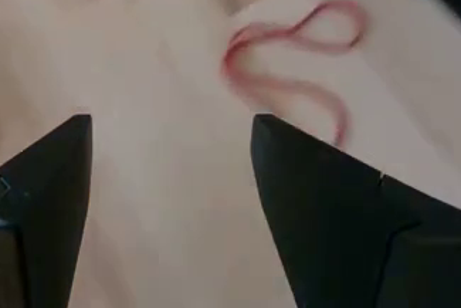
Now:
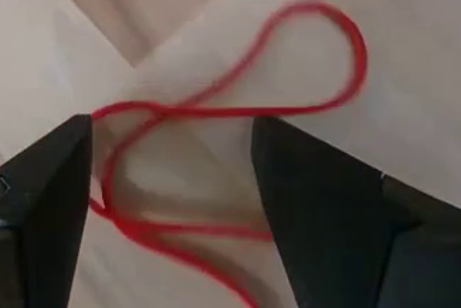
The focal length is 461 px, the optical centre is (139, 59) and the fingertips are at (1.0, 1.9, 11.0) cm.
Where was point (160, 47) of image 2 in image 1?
[242, 12]
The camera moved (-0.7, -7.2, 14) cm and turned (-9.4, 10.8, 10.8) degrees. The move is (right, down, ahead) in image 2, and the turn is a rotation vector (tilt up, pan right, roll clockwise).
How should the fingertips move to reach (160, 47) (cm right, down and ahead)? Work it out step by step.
Match in image 1: (242, 12)
Lens distortion: small
Without the rotation = (242, 12) rotated by (9.4, -10.8, -10.8) degrees = (138, -75)
Shift in y = -75 - 47 = -122 px
Pixels from centre = -75 - 59 = -134 px
Depth = (focal length * move down - pixels from centre * move ahead) / shift = (461 * (-7.2) - (-134) * 14) / (-122) = (-3319.2 - (-1876)) / (-122) = -1443.2 / (-122) = 11.8 cm
Right of the camera = (x - centre x) * depth / focal length = (160 - 139) * 11.8 / 461 = 0.5 cm
Down from the camera = (y - centre y) * depth / focal length = (47 - 59) * 11.8 / 461 = -0.3 cm
Offset = (right, down, depth) - fingertips = (0.5, -0.3, 11.8) - (1.0, 1.9, 11.0) = (-0.5, -2.2, 0.8) cm
Between the fingers? no
